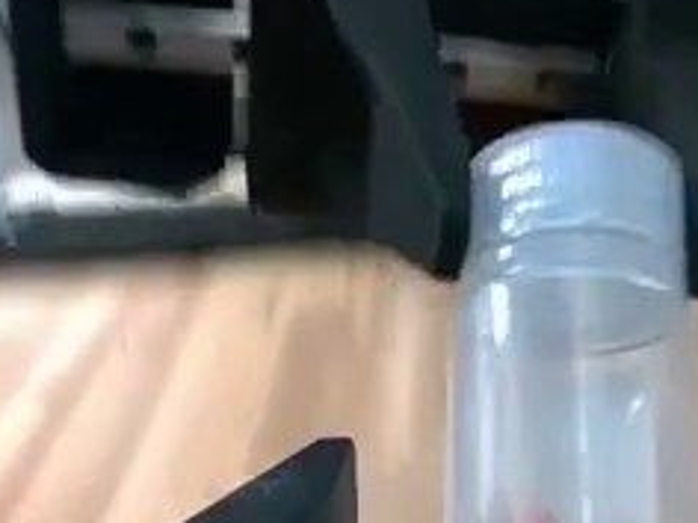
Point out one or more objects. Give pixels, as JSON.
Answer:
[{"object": "clear pill bottle", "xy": [569, 397]}]

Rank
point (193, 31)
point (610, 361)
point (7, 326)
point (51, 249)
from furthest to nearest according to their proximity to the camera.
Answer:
point (51, 249), point (7, 326), point (193, 31), point (610, 361)

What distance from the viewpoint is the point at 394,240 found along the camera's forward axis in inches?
5.76

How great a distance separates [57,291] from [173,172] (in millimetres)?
523

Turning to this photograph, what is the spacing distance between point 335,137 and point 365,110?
3.1cm

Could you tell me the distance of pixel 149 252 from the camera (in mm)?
749

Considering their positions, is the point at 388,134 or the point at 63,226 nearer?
the point at 388,134

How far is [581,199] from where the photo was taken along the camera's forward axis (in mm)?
124

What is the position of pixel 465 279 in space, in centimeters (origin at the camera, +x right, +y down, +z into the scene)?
(1.6, 0.3, 13.2)

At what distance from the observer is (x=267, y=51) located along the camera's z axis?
0.185m

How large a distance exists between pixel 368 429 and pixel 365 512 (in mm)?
68

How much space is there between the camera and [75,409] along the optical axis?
0.553 metres

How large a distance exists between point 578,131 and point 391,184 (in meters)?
0.031

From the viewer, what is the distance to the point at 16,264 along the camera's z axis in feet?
2.499

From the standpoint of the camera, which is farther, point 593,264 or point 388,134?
point 388,134

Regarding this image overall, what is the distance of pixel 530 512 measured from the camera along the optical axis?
111 millimetres

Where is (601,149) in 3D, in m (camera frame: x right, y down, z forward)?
(0.034, -0.015, 0.127)

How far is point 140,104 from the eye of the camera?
20.7 cm
